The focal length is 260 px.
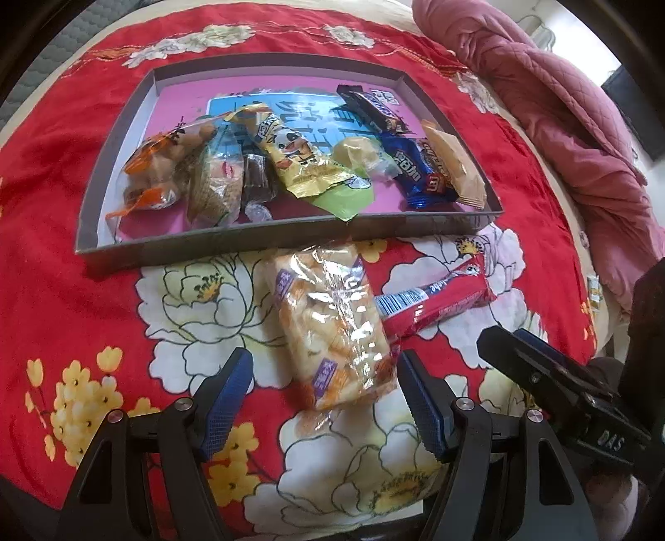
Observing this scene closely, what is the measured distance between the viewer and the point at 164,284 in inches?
4.66

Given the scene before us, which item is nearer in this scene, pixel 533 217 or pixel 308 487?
pixel 308 487

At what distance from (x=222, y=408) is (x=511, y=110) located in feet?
2.60

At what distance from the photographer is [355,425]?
122mm

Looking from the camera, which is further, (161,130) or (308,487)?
(161,130)

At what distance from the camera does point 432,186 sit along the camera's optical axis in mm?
170

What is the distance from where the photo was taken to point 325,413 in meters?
0.12

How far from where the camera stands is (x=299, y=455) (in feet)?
0.36

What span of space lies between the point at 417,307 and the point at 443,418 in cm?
7.8

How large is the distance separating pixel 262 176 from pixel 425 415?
139mm

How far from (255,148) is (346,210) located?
0.10 m

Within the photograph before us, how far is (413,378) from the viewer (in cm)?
9.4

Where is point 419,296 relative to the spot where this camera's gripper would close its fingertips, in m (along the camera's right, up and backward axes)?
(0.054, 0.028, -0.013)

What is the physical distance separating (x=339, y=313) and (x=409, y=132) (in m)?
0.20

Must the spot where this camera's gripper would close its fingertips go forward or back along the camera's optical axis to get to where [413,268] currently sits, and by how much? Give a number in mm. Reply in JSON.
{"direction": "forward", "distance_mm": 37}

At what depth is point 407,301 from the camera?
0.14m

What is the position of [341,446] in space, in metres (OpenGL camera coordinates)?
(0.007, -0.085, -0.116)

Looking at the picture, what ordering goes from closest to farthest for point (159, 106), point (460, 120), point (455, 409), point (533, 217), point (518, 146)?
point (455, 409) → point (159, 106) → point (533, 217) → point (460, 120) → point (518, 146)

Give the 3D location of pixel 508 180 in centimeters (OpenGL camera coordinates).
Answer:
(24.9, 14.3, -26.6)

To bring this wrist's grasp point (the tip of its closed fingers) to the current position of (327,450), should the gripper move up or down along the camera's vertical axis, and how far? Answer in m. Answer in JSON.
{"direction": "down", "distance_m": 0.051}

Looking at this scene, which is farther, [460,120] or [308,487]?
[460,120]

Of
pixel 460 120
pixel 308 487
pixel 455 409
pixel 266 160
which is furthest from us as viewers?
pixel 460 120

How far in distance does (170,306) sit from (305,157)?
0.11 metres

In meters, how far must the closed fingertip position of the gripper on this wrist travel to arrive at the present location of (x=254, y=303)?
0.05

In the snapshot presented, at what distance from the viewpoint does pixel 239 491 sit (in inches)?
3.67

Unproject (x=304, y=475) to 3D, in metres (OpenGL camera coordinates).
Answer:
(-0.012, -0.098, -0.105)

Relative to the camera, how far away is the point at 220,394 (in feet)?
0.26
